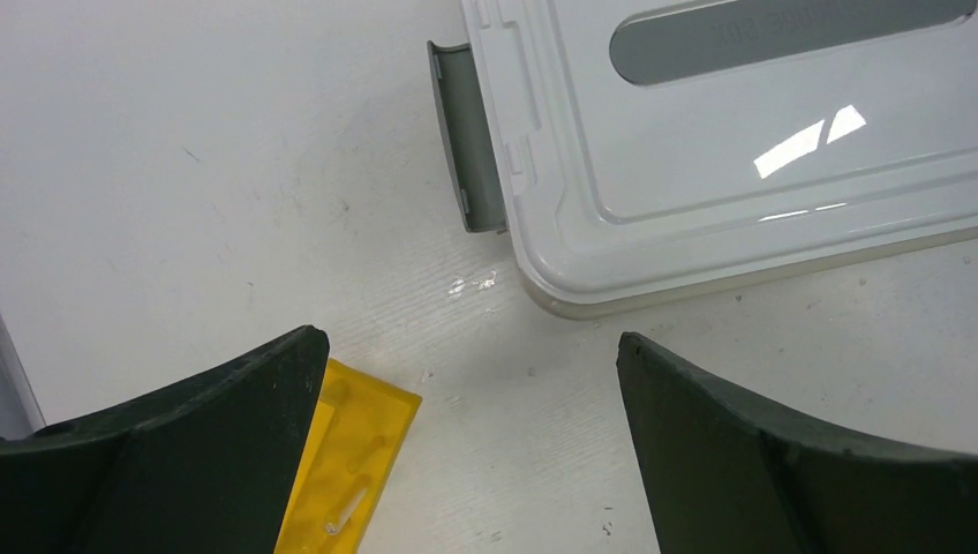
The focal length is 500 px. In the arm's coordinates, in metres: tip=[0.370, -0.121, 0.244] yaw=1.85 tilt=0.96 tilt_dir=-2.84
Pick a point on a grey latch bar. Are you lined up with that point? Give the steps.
Grey latch bar: pixel (459, 106)
Spot straight below the gripper: (488, 327)
Gap right in the picture ~ -0.013 m
Gap up in the picture ~ 0.117 m
Picture right, in the arm's axes = (cos(yaw), sin(yaw)) = (cos(1.85), sin(1.85)) = (-0.276, 0.961)
Picture up, in the arm's axes = (-sin(yaw), cos(yaw)) = (-0.961, -0.276)
Move = gap right * picture right + gap up * picture up = -0.013 * (-0.276, 0.961) + 0.117 * (-0.961, -0.276) = (-0.109, -0.045) m
New position = tip + move = (0.370, -0.121) + (-0.109, -0.045) = (0.261, -0.166) m
Distance to move = sqrt((-0.109)**2 + (-0.045)**2) = 0.118 m
Lined up (within 0.02 m)? 0.118 >= 0.02, so no
